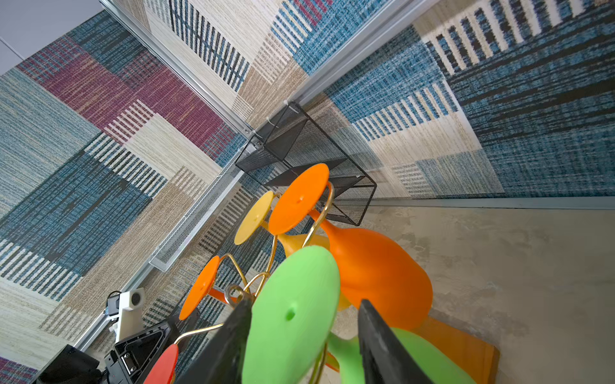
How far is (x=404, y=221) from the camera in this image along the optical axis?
0.544 metres

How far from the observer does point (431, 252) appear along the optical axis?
1.462 ft

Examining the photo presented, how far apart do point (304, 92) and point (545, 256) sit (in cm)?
45.9

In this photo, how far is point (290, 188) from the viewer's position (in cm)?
22.8

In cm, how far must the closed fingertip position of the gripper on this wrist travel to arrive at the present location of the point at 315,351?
1.4

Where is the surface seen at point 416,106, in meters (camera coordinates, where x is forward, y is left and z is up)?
(0.393, -0.205, 0.143)

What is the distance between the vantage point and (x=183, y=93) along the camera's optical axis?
739 mm

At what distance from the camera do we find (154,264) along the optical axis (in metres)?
0.596

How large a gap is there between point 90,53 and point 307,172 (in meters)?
0.822

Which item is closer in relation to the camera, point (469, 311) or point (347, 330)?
point (469, 311)

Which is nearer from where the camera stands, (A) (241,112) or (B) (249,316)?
(B) (249,316)

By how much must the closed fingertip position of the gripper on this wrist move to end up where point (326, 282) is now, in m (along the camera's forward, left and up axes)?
(0.016, -0.011, 0.006)

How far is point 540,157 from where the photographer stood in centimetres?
33.6

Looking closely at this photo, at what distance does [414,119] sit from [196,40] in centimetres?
57.4

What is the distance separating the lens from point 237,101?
2.317 feet

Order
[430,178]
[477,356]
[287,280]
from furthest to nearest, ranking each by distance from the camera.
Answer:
[430,178]
[477,356]
[287,280]

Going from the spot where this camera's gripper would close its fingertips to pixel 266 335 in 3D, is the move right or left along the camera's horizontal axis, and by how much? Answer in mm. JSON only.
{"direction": "left", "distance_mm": 22}

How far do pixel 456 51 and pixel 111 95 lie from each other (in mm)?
862

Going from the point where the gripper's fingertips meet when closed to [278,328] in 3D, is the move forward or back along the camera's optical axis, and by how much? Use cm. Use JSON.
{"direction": "forward", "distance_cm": 2.4}

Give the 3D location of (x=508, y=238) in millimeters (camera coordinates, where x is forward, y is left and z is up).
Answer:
(361, -342, -76)

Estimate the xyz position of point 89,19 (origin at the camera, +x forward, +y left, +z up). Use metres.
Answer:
(0.626, 0.624, 0.464)

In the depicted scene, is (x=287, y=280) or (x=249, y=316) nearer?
(x=249, y=316)

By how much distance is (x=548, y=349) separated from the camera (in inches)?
10.37

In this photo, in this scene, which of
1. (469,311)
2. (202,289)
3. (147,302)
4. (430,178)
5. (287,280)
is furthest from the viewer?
(147,302)

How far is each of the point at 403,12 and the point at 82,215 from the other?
85.5cm

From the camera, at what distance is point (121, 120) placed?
654 mm

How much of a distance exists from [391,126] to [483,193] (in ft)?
0.742
